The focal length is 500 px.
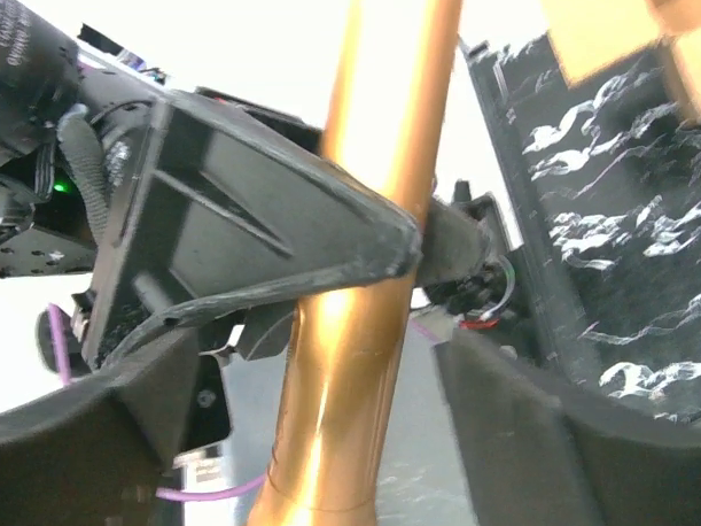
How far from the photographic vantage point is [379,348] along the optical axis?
0.456ft

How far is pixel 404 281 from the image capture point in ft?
0.46

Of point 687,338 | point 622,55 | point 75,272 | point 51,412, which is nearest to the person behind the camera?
point 51,412

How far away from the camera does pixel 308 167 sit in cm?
12.4

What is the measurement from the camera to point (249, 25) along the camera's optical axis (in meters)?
0.68

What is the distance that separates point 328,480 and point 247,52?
26.60 inches

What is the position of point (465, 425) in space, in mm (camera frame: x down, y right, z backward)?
(41, 29, -126)

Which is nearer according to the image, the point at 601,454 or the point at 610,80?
the point at 601,454

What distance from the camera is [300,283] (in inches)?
5.05

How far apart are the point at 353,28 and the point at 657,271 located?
0.41m

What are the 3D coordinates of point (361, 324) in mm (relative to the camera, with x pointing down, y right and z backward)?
(17, 3, -135)

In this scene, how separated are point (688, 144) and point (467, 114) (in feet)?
0.77

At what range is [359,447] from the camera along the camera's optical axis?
144 millimetres

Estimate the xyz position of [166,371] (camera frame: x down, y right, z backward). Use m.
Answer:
(0.025, -0.042, -0.112)

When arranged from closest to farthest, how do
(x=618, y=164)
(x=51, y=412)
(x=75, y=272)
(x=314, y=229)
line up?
(x=51, y=412) < (x=314, y=229) < (x=75, y=272) < (x=618, y=164)

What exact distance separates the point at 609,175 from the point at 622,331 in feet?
0.49

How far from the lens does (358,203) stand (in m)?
0.12

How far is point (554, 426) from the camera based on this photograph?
0.08 metres

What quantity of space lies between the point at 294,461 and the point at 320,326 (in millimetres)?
43

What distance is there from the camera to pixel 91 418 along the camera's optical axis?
7.9cm

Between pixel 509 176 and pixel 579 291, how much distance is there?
0.15 m

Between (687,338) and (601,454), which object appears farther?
(687,338)

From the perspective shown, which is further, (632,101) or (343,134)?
(632,101)
